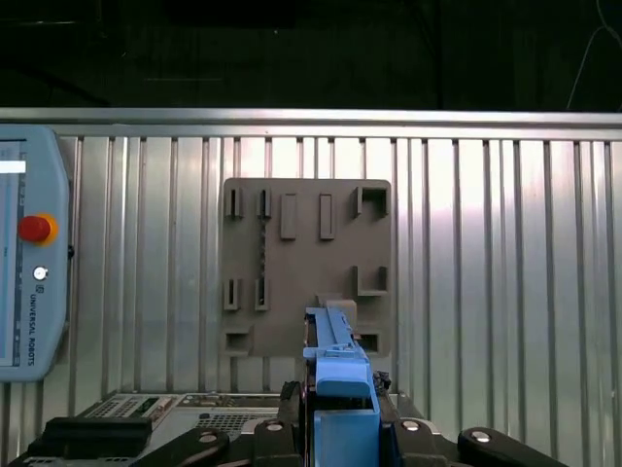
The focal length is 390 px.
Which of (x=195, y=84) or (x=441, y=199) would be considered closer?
(x=441, y=199)

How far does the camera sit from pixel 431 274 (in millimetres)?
480

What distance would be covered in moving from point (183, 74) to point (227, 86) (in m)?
0.16

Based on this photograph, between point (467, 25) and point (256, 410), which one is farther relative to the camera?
point (467, 25)

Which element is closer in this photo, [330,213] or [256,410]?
[256,410]

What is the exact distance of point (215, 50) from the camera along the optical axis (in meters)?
1.31

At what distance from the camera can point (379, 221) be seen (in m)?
0.47

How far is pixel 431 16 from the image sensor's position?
4.183ft

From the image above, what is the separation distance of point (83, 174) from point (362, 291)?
0.37 m

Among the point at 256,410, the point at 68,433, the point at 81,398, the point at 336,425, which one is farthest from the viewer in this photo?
the point at 81,398

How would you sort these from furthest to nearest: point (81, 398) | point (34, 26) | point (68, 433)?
1. point (34, 26)
2. point (81, 398)
3. point (68, 433)

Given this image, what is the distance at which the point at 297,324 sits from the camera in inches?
18.44

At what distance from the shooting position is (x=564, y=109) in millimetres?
1338

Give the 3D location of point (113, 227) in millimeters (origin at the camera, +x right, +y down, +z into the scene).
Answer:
(-244, -15, 477)

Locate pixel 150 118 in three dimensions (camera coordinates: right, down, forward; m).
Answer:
(-0.201, -0.152, 0.482)

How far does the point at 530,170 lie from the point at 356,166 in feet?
0.73

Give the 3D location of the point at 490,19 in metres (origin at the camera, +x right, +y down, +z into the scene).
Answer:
(0.636, -0.771, 1.342)

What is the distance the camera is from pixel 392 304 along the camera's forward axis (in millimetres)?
480

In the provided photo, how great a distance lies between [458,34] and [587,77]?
48.6 centimetres

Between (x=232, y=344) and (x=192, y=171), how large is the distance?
0.22 m

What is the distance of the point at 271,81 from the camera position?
1.31 metres

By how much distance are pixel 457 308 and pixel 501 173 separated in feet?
0.59

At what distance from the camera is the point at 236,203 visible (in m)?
0.45
